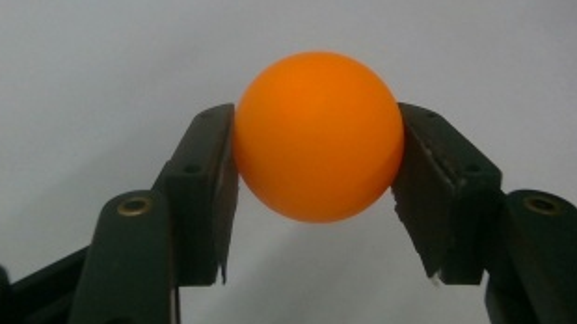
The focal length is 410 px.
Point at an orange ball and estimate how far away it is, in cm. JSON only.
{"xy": [317, 136], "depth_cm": 7.1}
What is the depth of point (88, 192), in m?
0.177
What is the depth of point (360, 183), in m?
0.077
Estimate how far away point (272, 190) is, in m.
0.081
